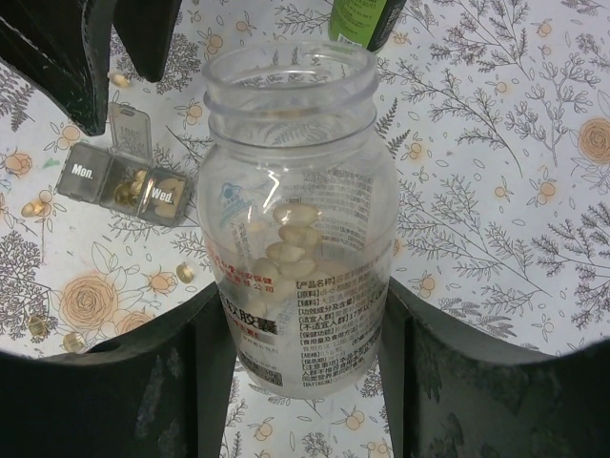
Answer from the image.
Q: How much is the distance from the surface at x=179, y=314 to the surface at x=177, y=35? I need it in centimetres.
A: 27.4
Q: what is distance of the surface at x=327, y=298 to the camera
I need it in centimetres.
A: 9.2
Q: am i right that the surface at x=203, y=363 is further from camera than the surface at x=236, y=367
Answer yes or no.
A: no
